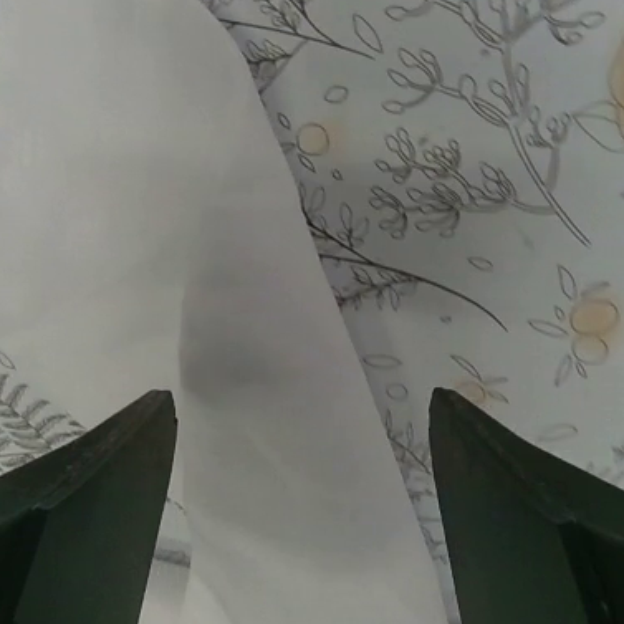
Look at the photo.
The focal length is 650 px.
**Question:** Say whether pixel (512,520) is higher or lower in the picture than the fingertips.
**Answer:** In the picture, pixel (512,520) appears lower than the fingertips.

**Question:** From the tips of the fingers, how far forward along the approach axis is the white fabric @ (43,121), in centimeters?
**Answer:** 9.1 centimeters or so.

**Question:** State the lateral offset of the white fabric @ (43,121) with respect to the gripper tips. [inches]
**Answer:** That's 3.1 inches left.

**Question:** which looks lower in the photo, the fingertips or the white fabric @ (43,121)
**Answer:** In the photo, the fingertips appear lower than the white fabric @ (43,121).

